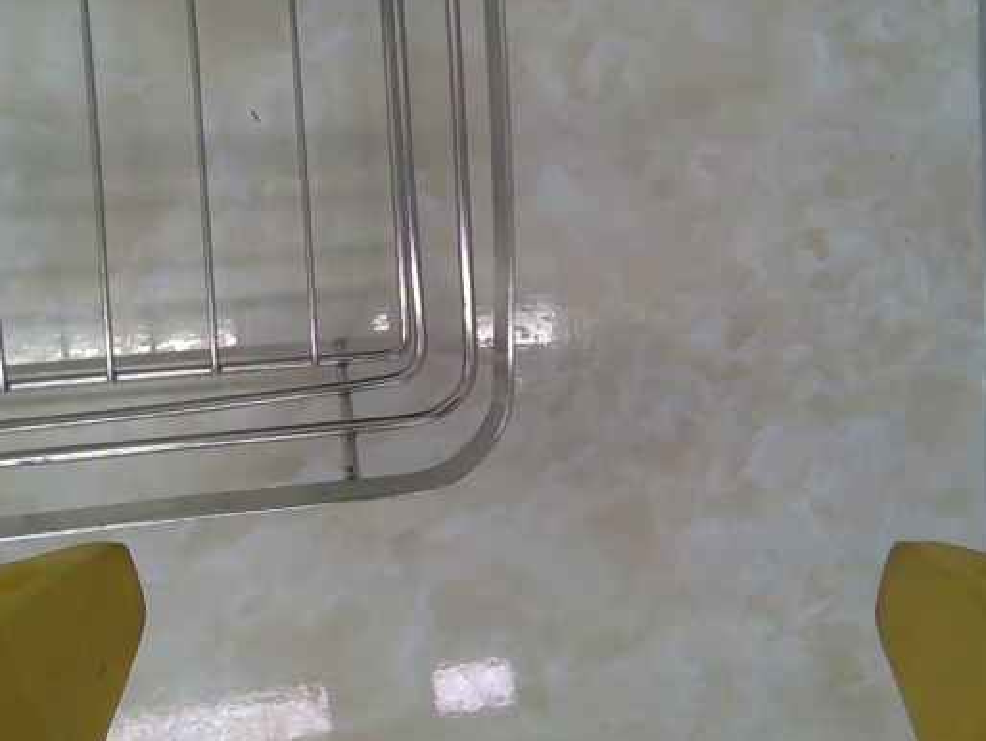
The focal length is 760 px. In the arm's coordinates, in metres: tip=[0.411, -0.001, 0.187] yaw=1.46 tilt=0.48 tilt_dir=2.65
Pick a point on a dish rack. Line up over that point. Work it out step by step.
Dish rack: at (234, 306)
Spot straight below the gripper: (421, 413)
Error right in the image ≈ -0.059 m
Error up in the image ≈ 0.032 m
Image right, in the arm's axes = (cos(yaw), sin(yaw)) = (cos(1.46), sin(1.46)) = (0.111, 0.994)
Image up, in the arm's axes = (-sin(yaw), cos(yaw)) = (-0.994, 0.111)
Move = error right * image right + error up * image up = -0.059 * (0.111, 0.994) + 0.032 * (-0.994, 0.111) = (-0.038, -0.055) m
Goal = tip + move = (0.411, -0.001) + (-0.038, -0.055) = (0.373, -0.056) m
Distance to move = sqrt((-0.038)^2 + (-0.055)^2) = 0.067 m
Lined up to begin with (within 0.02 m)? 0.067 >= 0.02, so no
